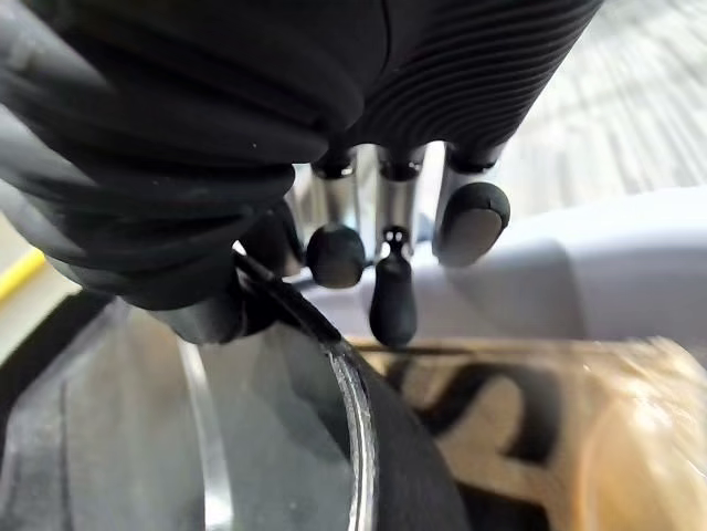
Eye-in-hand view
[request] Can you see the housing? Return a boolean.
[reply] true
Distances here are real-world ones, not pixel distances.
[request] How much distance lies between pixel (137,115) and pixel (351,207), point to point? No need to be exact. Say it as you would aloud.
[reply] eighty millimetres
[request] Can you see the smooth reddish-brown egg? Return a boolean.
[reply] false
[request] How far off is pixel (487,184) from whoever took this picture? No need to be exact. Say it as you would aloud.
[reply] one hundred millimetres
